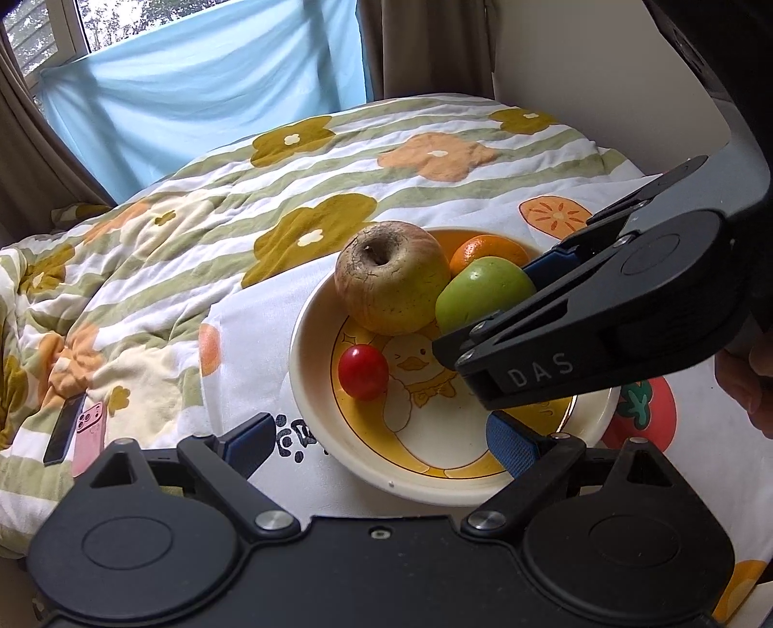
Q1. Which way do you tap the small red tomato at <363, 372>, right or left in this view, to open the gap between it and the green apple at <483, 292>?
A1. left

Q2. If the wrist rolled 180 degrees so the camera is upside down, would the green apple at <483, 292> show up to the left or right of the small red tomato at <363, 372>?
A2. left

